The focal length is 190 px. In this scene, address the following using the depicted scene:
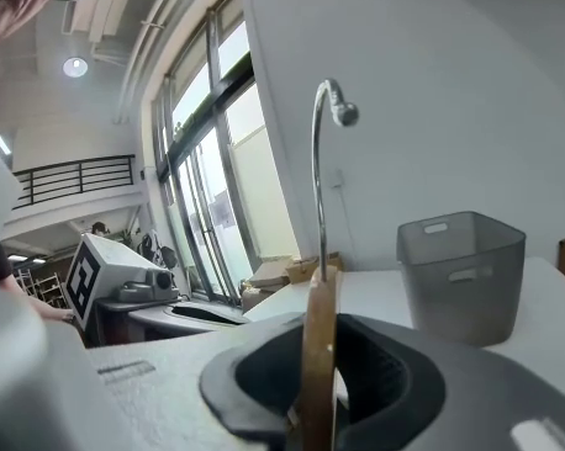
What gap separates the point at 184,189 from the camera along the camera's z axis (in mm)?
3099

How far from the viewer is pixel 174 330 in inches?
4.96

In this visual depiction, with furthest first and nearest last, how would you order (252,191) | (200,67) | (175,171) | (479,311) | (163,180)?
1. (163,180)
2. (175,171)
3. (200,67)
4. (252,191)
5. (479,311)

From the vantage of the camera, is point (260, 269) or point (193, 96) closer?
point (260, 269)

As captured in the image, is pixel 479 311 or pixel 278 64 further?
pixel 278 64

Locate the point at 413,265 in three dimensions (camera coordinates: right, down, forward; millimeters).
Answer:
(221, 71, 263)

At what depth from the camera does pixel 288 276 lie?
3.500ft

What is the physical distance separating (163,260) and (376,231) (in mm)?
3793

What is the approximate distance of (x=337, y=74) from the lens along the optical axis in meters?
0.817

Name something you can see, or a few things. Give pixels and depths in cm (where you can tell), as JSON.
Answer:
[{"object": "container", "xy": [461, 270], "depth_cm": 21.2}, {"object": "hanger", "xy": [318, 334]}]

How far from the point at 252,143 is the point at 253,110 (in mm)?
352

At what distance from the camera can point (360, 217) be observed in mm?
924

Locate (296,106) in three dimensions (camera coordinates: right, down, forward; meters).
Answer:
(0.060, -0.728, 1.029)

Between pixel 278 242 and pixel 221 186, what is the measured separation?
1049mm

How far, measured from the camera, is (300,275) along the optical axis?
3.311 ft

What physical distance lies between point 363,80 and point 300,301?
3.712 ft

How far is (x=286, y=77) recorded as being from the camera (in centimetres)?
102.7

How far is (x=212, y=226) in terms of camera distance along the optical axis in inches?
103.12
